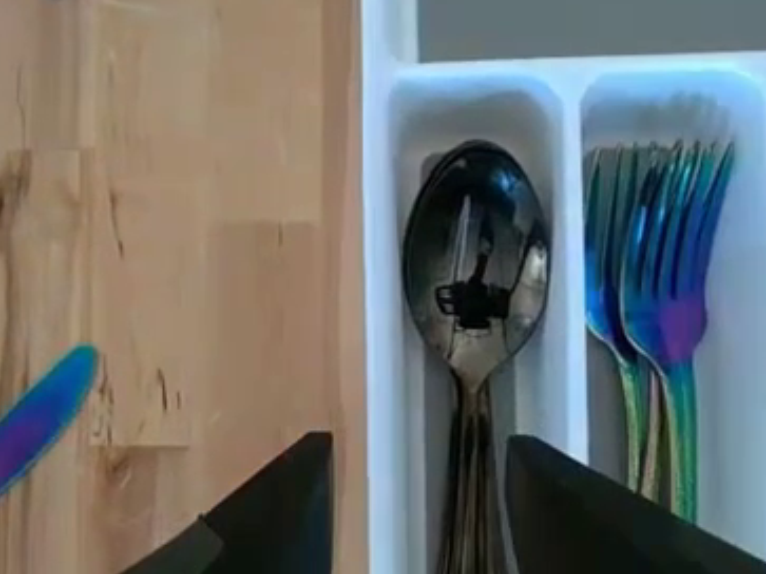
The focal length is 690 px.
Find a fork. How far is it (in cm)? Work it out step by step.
Pixel: (674, 216)
Edge pixels: (625, 323), (703, 331)
Size in the image = sqrt((703 - 625)^2 + (331 - 323)^2) = 78 px
True size: about 2.6 cm
Distance = focal length * true size / size in the image = 690 * 2.6 / 78 = 23.0 cm
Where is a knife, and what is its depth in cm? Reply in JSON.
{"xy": [9, 448], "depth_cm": 25.7}
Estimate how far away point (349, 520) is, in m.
0.249
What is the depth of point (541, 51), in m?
0.250
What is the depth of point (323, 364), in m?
0.252
